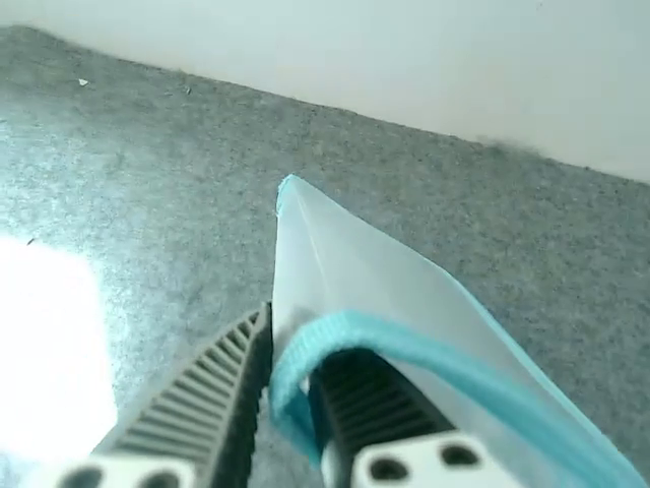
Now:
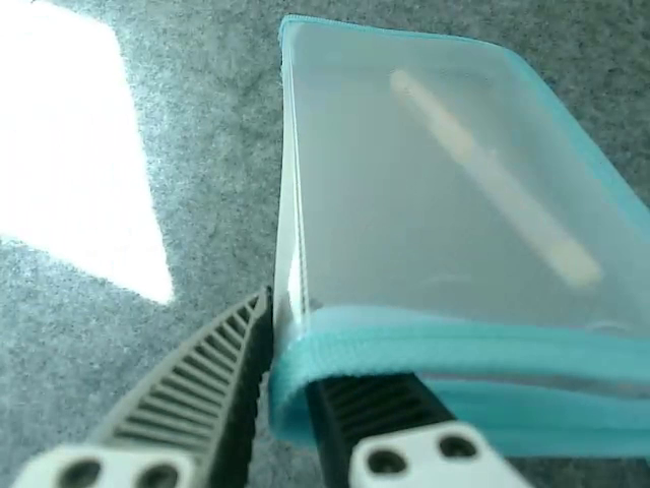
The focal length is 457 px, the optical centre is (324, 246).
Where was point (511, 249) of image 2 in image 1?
hidden
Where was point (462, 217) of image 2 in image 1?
hidden
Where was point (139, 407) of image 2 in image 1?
on the gripper
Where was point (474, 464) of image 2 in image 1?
on the gripper
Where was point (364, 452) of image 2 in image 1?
on the gripper
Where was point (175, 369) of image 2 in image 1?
on the gripper
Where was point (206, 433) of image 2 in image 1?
on the gripper
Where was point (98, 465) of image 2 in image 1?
on the gripper
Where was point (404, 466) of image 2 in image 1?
on the gripper
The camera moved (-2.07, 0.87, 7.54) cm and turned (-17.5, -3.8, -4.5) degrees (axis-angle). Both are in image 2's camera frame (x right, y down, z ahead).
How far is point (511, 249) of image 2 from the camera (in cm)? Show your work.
In image 1: hidden, so can't triangulate
Depth by eye ≈ 17.3 cm
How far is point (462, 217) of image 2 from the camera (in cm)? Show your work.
In image 1: hidden, so can't triangulate
Depth by eye ≈ 17.4 cm
